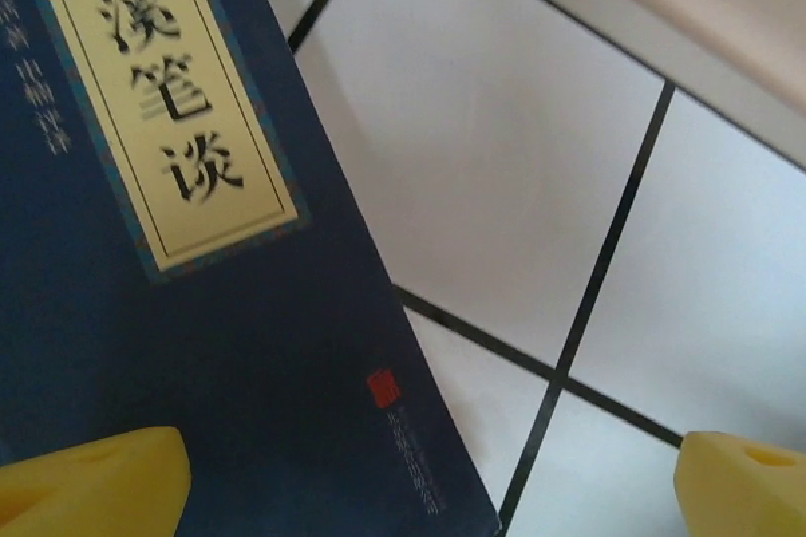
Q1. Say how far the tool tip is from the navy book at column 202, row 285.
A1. 0.058 m

